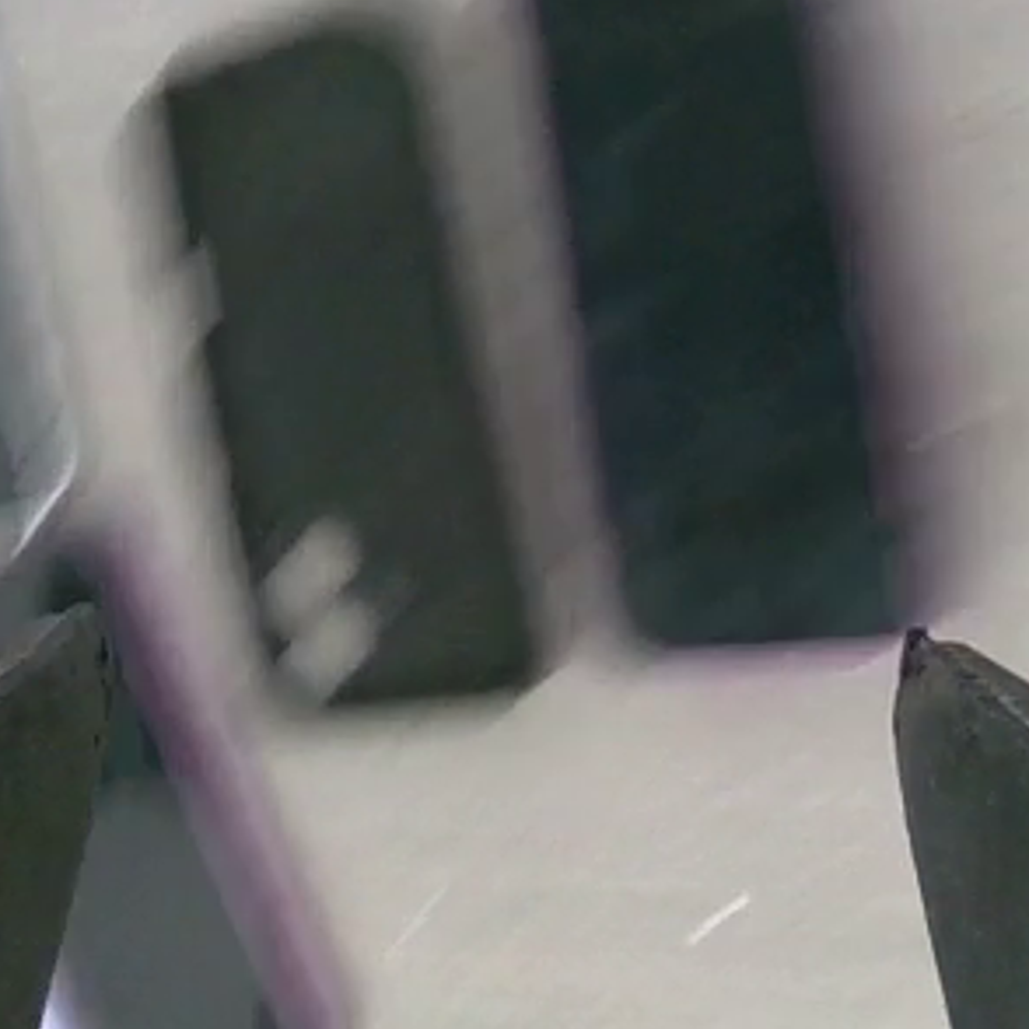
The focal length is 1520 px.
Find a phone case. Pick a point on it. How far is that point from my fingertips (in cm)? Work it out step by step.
Where the fingertips would meet: at (492, 673), depth: about 14.9 cm
Phone case: at (355, 425), depth: about 33.1 cm
Forward = object depth - fingertip depth = 33.1 - 14.9 = 18.2 cm
Right of the fingertips: about -3.4 cm
Down from the fingertips: about -3.4 cm
Straight-line distance = sqrt(forward^2 + right^2 + down^2) = sqrt(18.2^2 + (-3.4)^2 + (-3.4)^2) = 18.8 cm
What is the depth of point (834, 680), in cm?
29.5
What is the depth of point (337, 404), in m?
0.332
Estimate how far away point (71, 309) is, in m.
0.368
